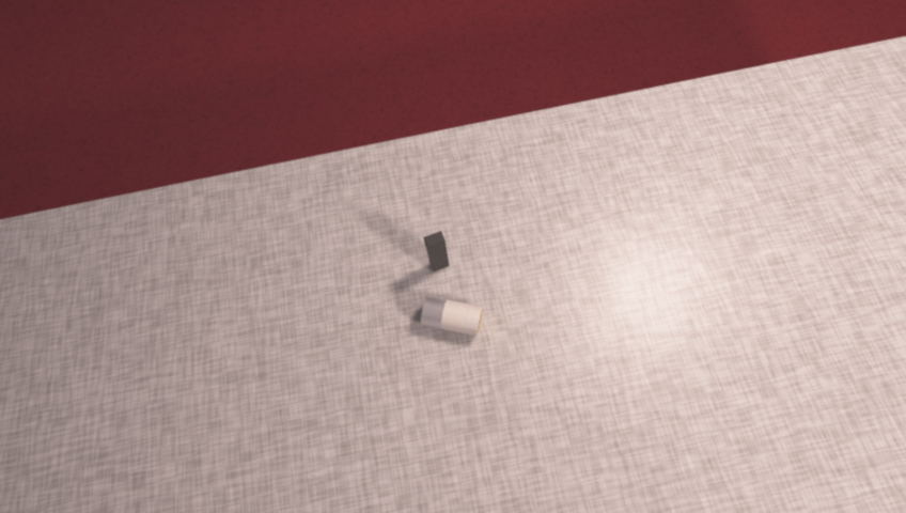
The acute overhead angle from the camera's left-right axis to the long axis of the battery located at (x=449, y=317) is 12°.
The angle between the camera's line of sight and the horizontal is 66°.
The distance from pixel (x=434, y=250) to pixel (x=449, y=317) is 5.9 cm.
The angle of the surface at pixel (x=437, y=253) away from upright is 0°.
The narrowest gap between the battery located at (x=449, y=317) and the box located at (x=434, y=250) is 2.9 cm.
